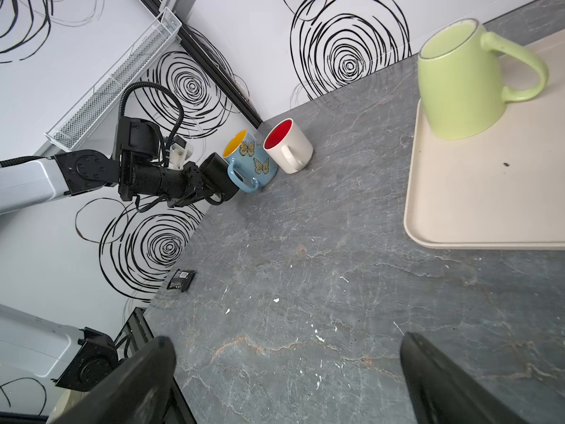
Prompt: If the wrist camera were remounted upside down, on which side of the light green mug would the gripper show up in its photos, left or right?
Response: right

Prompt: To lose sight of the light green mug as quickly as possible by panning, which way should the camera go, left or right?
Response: left

